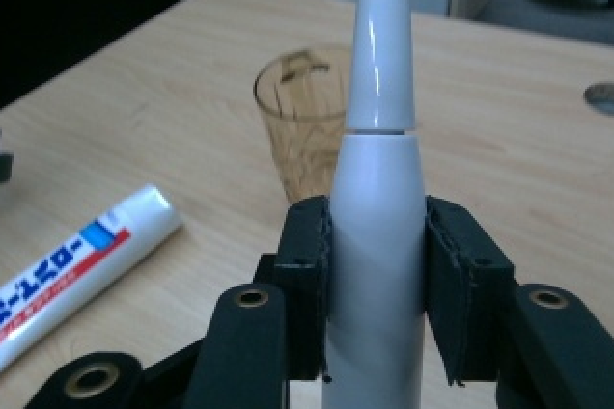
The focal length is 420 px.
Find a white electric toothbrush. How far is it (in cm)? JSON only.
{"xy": [379, 197], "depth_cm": 8.9}
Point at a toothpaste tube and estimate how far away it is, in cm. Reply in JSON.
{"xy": [6, 323], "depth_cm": 25.4}
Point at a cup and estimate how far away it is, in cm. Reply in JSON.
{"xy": [302, 83], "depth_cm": 28.6}
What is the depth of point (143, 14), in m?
1.386
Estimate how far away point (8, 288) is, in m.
0.269
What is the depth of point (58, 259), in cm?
26.8
